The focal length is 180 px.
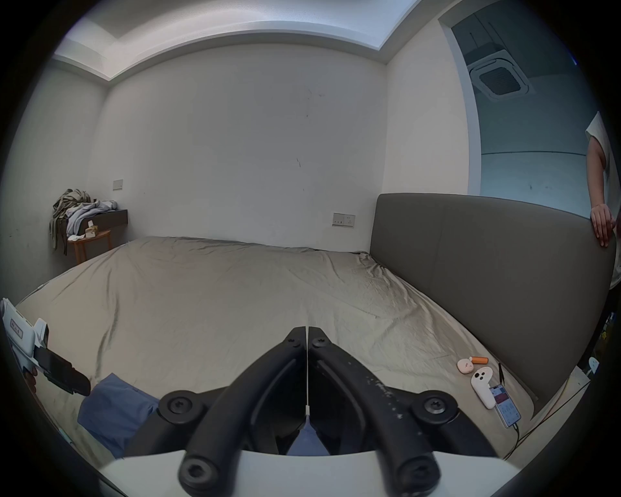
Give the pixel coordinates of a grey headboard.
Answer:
[471, 269]

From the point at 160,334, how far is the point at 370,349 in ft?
1.965

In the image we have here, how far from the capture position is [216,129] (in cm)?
111.3

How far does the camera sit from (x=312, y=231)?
4.633 feet

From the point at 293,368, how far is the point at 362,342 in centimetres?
49.5

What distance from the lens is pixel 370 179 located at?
1350 mm

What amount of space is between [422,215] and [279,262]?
83.9cm

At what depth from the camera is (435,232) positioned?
0.723 m

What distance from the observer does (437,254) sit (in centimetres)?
70.1

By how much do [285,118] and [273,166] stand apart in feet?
1.322

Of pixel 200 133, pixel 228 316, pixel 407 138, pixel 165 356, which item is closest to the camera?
pixel 165 356

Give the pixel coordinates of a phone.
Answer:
(505, 405)

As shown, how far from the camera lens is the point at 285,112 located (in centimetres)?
114.8

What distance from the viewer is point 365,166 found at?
4.338 ft

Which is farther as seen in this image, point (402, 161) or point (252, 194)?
point (252, 194)

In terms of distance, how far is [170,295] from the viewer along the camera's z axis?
0.553 m

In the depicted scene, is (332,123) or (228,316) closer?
(228,316)

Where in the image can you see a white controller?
(482, 386)

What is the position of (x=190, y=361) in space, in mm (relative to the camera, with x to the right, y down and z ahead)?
(-285, 268, 321)

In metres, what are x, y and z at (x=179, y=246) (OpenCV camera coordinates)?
(-0.934, -0.012, 1.092)
